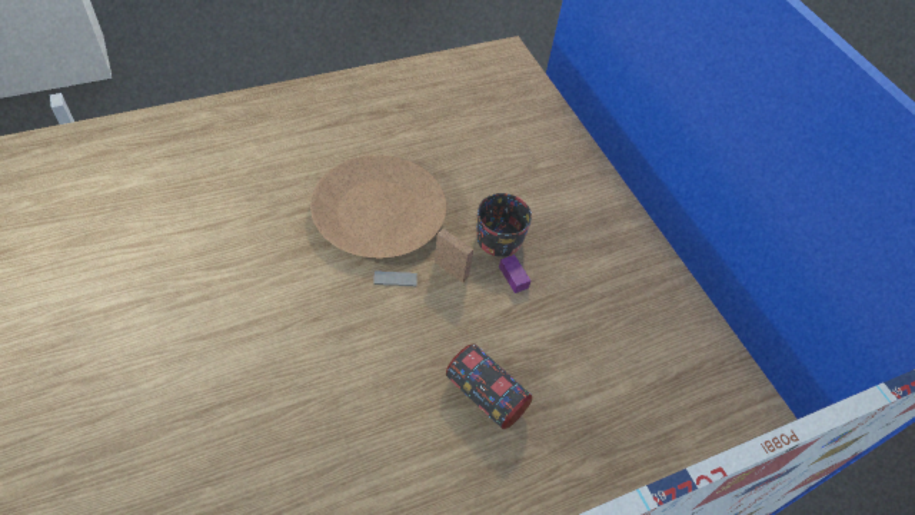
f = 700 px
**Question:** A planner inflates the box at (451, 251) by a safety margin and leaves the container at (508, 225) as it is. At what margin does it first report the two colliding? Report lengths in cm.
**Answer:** 6 centimetres

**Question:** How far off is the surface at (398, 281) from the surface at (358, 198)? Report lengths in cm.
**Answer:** 20 centimetres

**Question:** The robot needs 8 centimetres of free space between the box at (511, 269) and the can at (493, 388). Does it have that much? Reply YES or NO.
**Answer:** YES

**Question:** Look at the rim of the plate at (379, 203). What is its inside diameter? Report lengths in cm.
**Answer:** 24 centimetres

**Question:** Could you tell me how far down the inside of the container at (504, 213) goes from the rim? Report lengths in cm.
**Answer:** 7 centimetres

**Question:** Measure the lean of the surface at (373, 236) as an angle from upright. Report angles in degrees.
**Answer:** 88 degrees

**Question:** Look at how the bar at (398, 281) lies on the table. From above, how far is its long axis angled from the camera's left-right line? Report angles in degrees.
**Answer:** 0 degrees

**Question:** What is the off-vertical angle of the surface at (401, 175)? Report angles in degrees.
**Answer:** 65 degrees

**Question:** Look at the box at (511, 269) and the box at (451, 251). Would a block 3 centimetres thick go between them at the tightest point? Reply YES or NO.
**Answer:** YES

